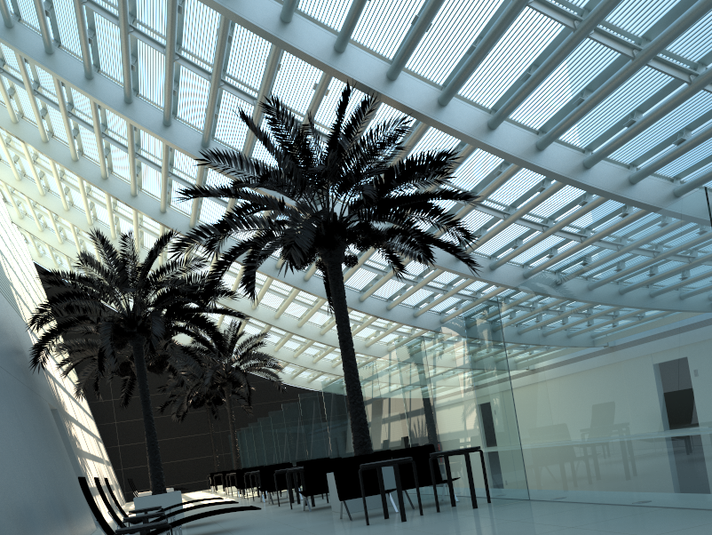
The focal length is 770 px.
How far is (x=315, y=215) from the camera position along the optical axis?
469 inches

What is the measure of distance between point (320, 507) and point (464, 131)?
713cm

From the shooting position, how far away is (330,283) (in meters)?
13.1

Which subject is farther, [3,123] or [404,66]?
[3,123]

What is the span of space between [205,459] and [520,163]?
31295mm

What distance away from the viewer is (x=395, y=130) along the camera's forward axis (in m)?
12.8

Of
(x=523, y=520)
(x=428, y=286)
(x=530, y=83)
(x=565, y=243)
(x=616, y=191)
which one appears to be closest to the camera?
(x=523, y=520)

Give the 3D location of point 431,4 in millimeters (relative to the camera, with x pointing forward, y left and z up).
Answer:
(11756, -1072, 3635)

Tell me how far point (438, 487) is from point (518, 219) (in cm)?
730

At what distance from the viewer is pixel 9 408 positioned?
39.3 ft

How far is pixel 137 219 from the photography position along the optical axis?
2648cm

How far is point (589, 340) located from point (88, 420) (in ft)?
98.0

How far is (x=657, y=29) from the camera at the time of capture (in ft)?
37.0

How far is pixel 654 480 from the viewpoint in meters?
7.03

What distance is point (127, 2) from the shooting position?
15.2 metres

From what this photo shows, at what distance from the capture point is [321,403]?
20.2m

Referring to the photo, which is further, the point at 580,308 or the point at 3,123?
the point at 3,123

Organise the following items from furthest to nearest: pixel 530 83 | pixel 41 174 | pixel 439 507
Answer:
pixel 41 174
pixel 530 83
pixel 439 507

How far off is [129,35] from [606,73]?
362 inches

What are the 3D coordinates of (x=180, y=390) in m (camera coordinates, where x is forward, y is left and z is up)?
(29.72, 6.77, -4.72)

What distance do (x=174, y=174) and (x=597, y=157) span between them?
39.7 ft

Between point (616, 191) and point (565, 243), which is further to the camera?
point (565, 243)

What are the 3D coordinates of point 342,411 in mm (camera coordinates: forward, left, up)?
(17769, 327, -3312)
